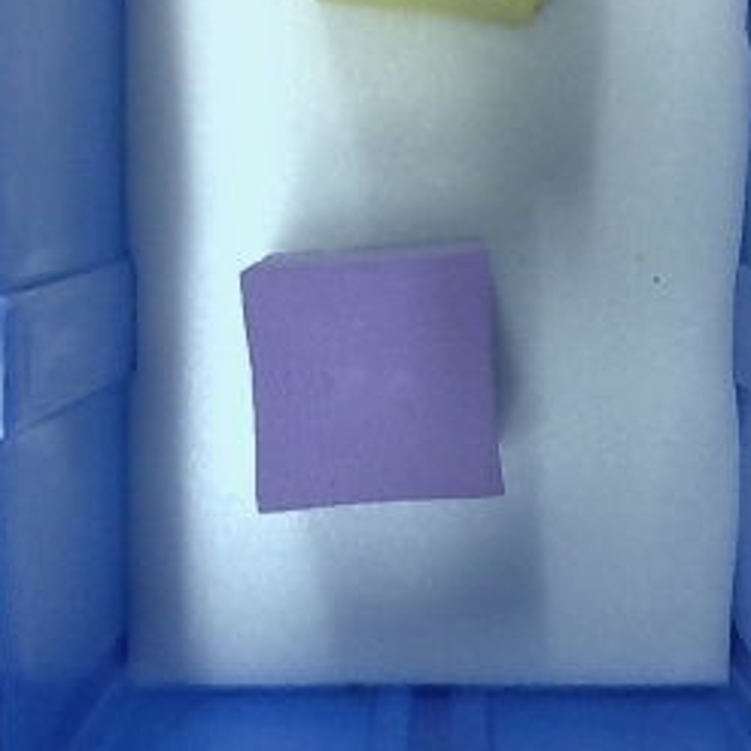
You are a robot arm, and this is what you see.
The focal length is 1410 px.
The true width of the purple block at column 369, row 345 is 5.7cm.
In this image, the depth of the purple block at column 369, row 345 is roughly 33.3cm.
